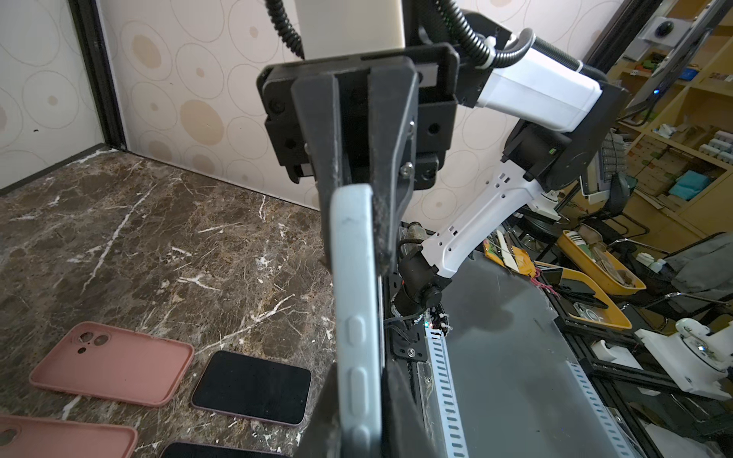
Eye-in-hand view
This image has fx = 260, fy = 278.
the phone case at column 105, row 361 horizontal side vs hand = left
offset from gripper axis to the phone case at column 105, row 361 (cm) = left: 32.7, down: 20.1
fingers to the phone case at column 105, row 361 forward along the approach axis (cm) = 16.5
